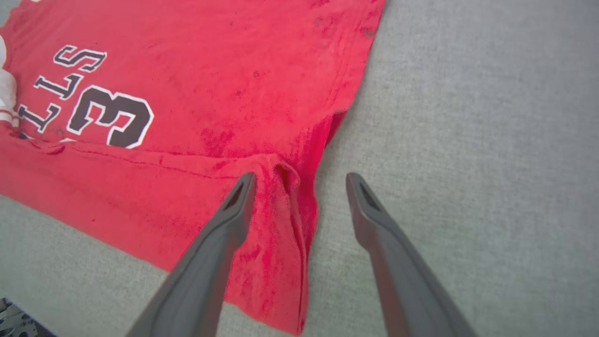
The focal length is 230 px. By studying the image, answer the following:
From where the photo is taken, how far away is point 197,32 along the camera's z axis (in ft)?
0.62

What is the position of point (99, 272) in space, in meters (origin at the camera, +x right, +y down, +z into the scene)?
(-0.137, 0.074, 0.151)

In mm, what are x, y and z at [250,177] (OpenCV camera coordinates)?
(-21, 5, 101)

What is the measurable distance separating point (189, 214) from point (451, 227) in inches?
6.21

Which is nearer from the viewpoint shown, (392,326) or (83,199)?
(392,326)

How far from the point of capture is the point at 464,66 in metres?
0.15

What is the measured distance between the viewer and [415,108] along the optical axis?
0.14 metres

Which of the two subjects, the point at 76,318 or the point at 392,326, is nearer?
the point at 392,326

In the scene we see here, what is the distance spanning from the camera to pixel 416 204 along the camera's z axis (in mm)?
128

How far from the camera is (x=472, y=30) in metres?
0.16

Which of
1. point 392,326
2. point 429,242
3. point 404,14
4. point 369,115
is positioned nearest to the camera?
point 392,326

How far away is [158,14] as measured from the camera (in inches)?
8.21

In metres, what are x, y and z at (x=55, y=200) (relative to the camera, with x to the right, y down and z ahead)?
(-0.190, 0.028, 0.170)

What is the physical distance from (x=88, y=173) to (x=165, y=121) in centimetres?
7.2

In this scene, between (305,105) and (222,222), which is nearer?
(222,222)

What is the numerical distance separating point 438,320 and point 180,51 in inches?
8.89

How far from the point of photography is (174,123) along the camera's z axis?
0.537 ft

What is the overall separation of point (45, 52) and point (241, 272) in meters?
0.31

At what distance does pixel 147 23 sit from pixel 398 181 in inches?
10.04

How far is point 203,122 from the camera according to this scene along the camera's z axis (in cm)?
15.9

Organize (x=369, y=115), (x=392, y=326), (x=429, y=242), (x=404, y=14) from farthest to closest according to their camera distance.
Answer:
(x=404, y=14) > (x=369, y=115) > (x=429, y=242) > (x=392, y=326)

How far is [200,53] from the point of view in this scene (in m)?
0.18

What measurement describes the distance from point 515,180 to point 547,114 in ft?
0.17
